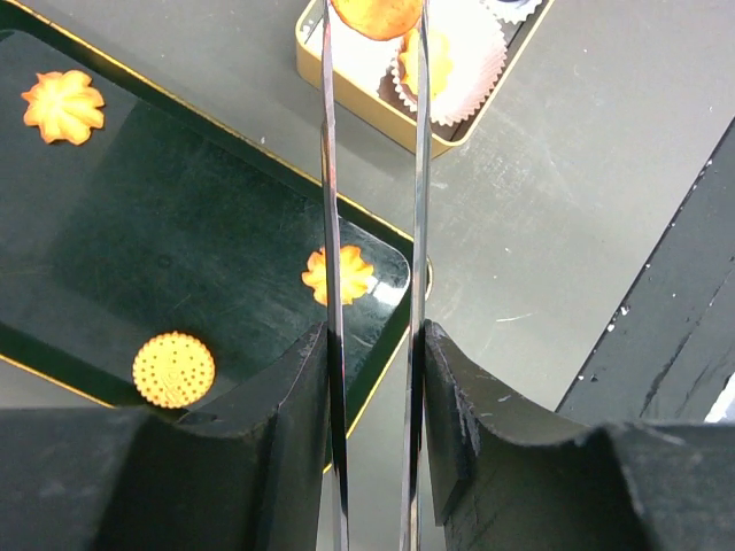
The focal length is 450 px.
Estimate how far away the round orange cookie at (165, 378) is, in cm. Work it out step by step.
Real size: about 4.8 cm
Endpoints: (146, 398), (201, 343)
Size in pixels = sqrt((201 - 146)^2 + (398 - 343)^2) = 78 px
Distance from the camera = focal length * real size / size in pixels = 450 * 4.8 / 78 = 27.7 cm
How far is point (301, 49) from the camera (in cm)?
24.7
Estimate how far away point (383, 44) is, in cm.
27.3
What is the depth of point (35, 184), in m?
0.268
